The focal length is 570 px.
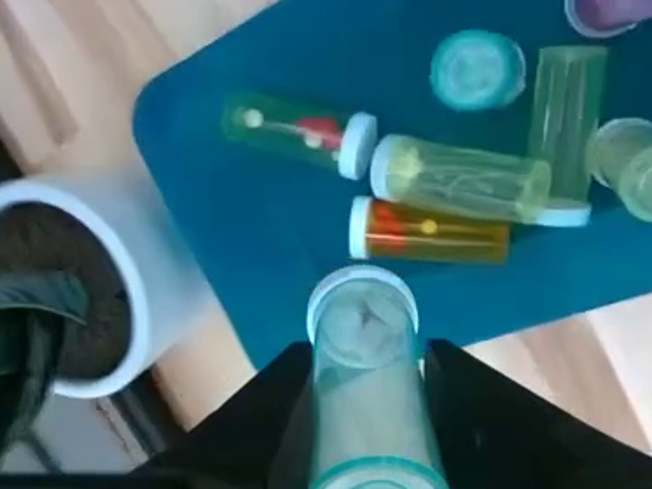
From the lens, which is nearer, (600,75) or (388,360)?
(388,360)

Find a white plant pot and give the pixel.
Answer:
(166, 268)

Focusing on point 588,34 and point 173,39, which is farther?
point 173,39

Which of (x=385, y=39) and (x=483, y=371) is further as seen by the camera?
(x=385, y=39)

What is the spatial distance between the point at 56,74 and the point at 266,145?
123 mm

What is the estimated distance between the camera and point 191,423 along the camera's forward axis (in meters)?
0.320

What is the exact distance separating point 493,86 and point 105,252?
153mm

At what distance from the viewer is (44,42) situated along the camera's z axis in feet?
0.907

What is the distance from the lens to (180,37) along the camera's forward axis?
0.835ft

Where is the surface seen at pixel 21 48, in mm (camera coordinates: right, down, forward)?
(-150, -97, 282)

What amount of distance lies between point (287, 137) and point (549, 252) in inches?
4.47

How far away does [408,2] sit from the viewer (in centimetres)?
21.9

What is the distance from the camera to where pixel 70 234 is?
222mm

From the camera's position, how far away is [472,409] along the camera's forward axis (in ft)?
0.254

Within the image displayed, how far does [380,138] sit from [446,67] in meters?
0.075

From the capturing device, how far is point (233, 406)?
76 millimetres

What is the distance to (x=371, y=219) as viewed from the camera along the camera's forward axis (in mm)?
230

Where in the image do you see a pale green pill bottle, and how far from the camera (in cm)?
[362, 413], 8.4 cm

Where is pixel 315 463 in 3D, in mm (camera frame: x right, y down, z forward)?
(-2, 32, 81)
